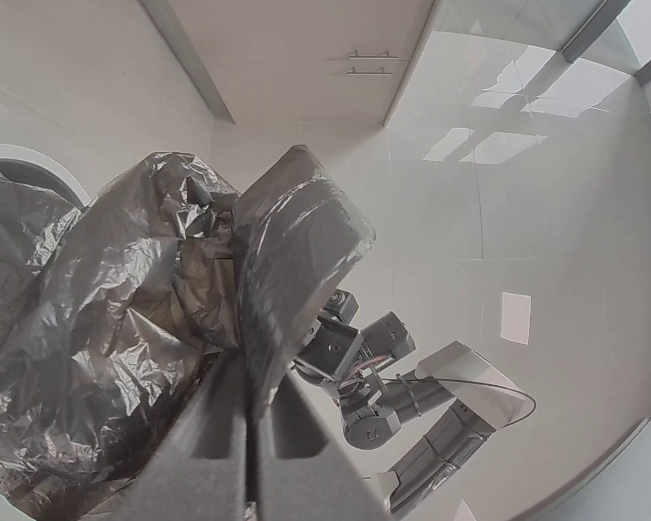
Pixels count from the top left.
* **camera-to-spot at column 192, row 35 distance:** 577 millimeters
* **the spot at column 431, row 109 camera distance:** 1200 millimeters
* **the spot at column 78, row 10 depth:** 281 millimeters
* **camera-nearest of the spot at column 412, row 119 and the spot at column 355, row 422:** the spot at column 355, row 422
